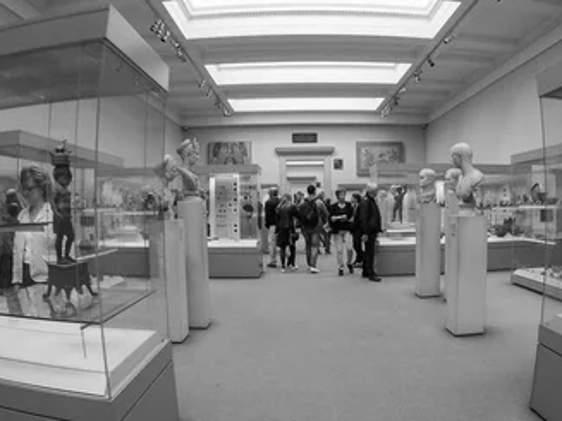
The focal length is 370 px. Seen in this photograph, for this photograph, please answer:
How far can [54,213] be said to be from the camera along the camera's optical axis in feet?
7.22

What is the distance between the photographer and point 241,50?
9937 mm

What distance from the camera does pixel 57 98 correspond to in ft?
7.75

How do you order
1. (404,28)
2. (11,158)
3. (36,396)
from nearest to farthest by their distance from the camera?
(36,396)
(11,158)
(404,28)

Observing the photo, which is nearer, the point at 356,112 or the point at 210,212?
the point at 210,212

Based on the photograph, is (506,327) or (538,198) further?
(538,198)

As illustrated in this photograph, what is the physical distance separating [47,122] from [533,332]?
507 cm

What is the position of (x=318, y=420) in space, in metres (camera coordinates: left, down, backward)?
(-0.28, 1.43, -2.50)

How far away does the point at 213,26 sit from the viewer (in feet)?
29.5

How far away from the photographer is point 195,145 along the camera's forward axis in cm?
525

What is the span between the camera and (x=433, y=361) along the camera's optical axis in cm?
338

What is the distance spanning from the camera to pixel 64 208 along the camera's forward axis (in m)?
2.18

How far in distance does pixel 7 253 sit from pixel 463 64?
12.2 m

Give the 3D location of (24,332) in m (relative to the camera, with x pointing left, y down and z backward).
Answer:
(1.59, 0.77, -2.43)

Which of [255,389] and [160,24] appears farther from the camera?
[160,24]

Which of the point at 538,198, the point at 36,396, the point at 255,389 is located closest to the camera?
the point at 36,396

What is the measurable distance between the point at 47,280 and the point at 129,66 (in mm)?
1342

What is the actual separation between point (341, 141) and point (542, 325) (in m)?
14.4

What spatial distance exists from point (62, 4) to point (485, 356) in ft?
31.8

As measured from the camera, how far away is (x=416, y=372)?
3.17 metres

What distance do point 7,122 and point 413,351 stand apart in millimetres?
3984

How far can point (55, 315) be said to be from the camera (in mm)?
2274

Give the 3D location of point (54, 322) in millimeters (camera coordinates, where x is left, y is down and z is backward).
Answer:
(1369, 682, -2352)
